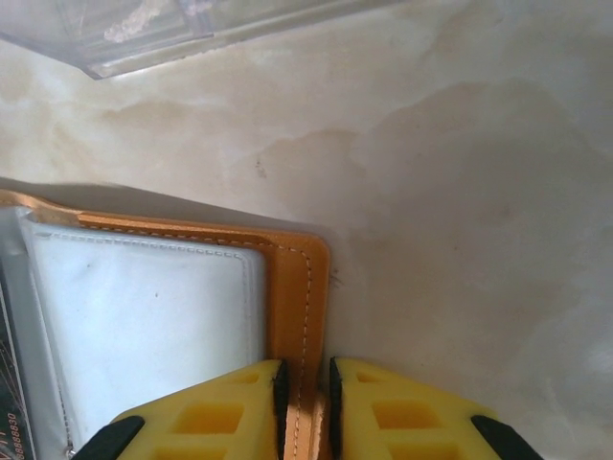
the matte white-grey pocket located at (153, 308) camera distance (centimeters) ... 9.4
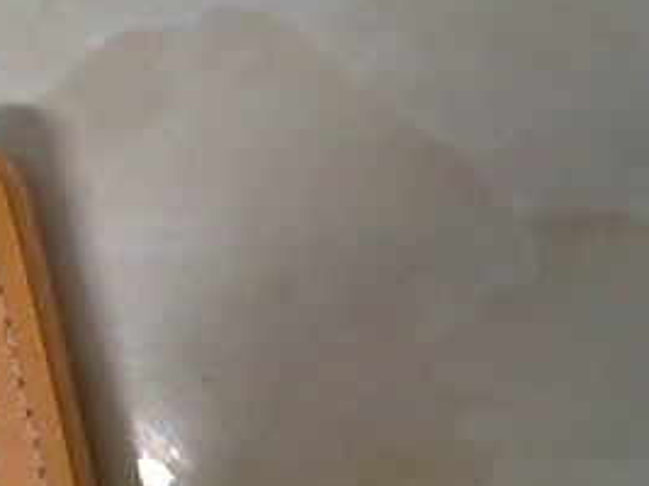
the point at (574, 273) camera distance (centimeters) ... 7.7
